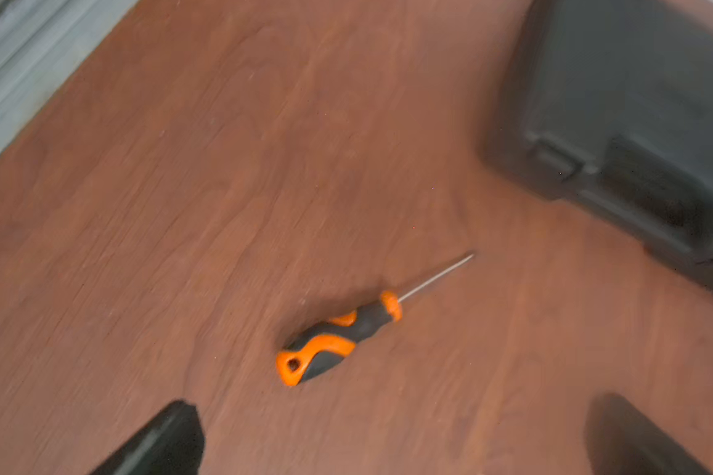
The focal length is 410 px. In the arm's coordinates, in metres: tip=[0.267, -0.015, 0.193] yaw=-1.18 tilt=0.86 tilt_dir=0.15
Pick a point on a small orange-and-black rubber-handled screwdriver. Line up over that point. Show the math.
Small orange-and-black rubber-handled screwdriver: pixel (323, 345)
Going straight down, the gripper lands at: (324, 368)
Error right in the image ~ -0.002 m
Error up in the image ~ 0.012 m
Image right, in the arm's axes = (cos(yaw), sin(yaw)) = (cos(-1.18), sin(-1.18)) = (0.381, -0.925)
Image up, in the arm's axes = (-sin(yaw), cos(yaw)) = (0.925, 0.381)
Move = error right * image right + error up * image up = -0.002 * (0.381, -0.925) + 0.012 * (0.925, 0.381) = (0.010, 0.006) m
Target = tip + move = (0.267, -0.015) + (0.010, 0.006) = (0.277, -0.009) m
Length of the move = sqrt(0.010**2 + 0.006**2) = 0.012 m
Already lined up (within 0.02 m)? 0.012 < 0.02, so yes
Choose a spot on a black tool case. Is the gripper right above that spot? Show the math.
Black tool case: pixel (644, 119)
Going straight down, the gripper lands at: (324, 368)
Error right in the image ~ 0.217 m
Error up in the image ~ 0.154 m
Image right, in the arm's axes = (cos(yaw), sin(yaw)) = (cos(-1.18), sin(-1.18)) = (0.381, -0.925)
Image up, in the arm's axes = (-sin(yaw), cos(yaw)) = (0.925, 0.381)
Move = error right * image right + error up * image up = 0.217 * (0.381, -0.925) + 0.154 * (0.925, 0.381) = (0.225, -0.142) m
Target = tip + move = (0.267, -0.015) + (0.225, -0.142) = (0.492, -0.157) m
Length of the move = sqrt(0.225**2 + (-0.142)**2) = 0.266 m
Lined up (within 0.02 m)? 0.266 >= 0.02, so no
